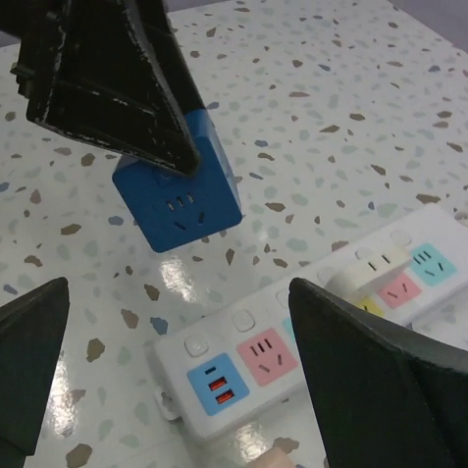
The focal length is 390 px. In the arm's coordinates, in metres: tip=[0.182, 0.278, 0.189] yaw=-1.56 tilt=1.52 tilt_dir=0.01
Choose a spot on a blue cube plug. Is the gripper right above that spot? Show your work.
Blue cube plug: pixel (177, 210)
Spot straight below the gripper: (182, 393)
Error right in the image ≈ -0.002 m
Error up in the image ≈ 0.071 m
Image right, in the arm's axes = (cos(yaw), sin(yaw)) = (cos(-1.56), sin(-1.56)) = (0.011, -1.000)
Image up, in the arm's axes = (-sin(yaw), cos(yaw)) = (1.000, 0.011)
Move = error right · image right + error up · image up = -0.002 · (0.011, -1.000) + 0.071 · (1.000, 0.011) = (0.071, 0.003) m
Target = tip + move = (0.182, 0.278) + (0.071, 0.003) = (0.253, 0.281) m
Length of the move = √(0.071² + 0.003²) = 0.071 m
Lined up (within 0.02 m)? 0.071 ≥ 0.02, so no
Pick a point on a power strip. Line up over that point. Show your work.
Power strip: pixel (229, 367)
Spot straight below the gripper: (182, 393)
Error right in the image ≈ 0.033 m
Error up in the image ≈ 0.018 m
Image right, in the arm's axes = (cos(yaw), sin(yaw)) = (cos(-1.56), sin(-1.56)) = (0.011, -1.000)
Image up, in the arm's axes = (-sin(yaw), cos(yaw)) = (1.000, 0.011)
Move = error right · image right + error up · image up = 0.033 · (0.011, -1.000) + 0.018 · (1.000, 0.011) = (0.018, -0.033) m
Target = tip + move = (0.182, 0.278) + (0.018, -0.033) = (0.200, 0.245) m
Length of the move = √(0.018² + (-0.033)²) = 0.038 m
Lined up before the move (within 0.02 m)? 0.038 ≥ 0.02, so no
